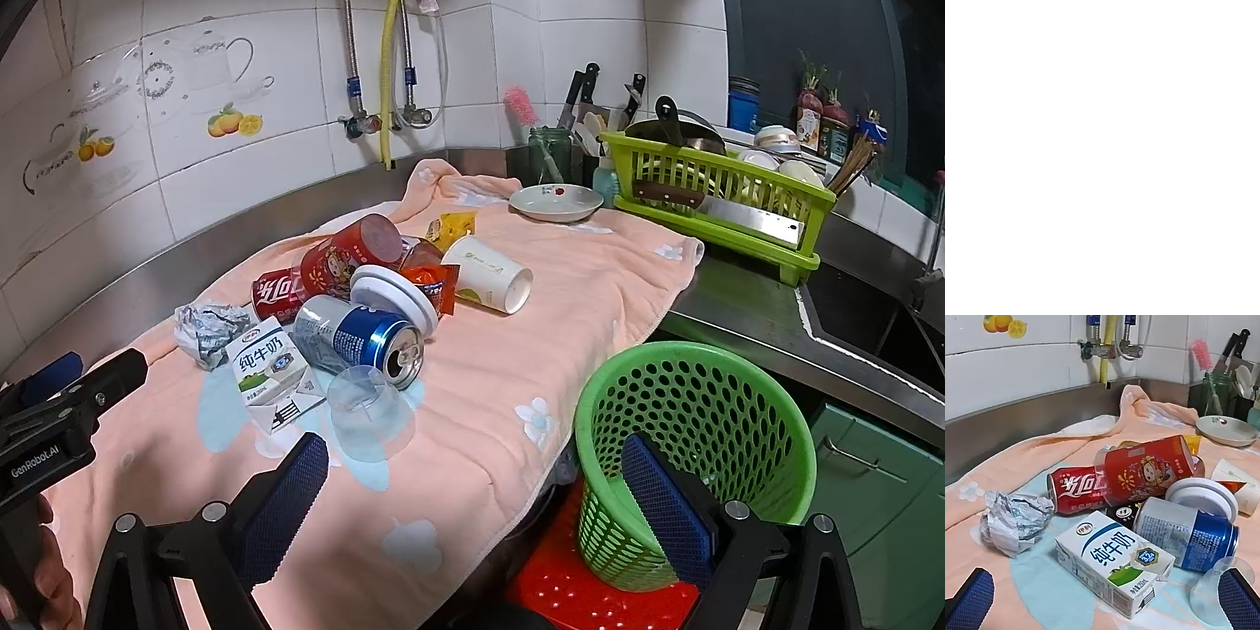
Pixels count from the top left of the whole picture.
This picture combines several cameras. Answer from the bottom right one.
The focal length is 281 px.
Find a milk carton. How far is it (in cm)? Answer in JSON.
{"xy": [1115, 562], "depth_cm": 25.7}
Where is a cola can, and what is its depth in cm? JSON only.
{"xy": [1076, 489], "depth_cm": 35.3}
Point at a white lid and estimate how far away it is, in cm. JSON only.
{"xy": [1203, 496], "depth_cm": 30.0}
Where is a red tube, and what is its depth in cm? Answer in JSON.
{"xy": [1149, 469], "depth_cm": 34.1}
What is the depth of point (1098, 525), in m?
0.299
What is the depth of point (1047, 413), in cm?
55.6
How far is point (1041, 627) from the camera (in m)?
0.232
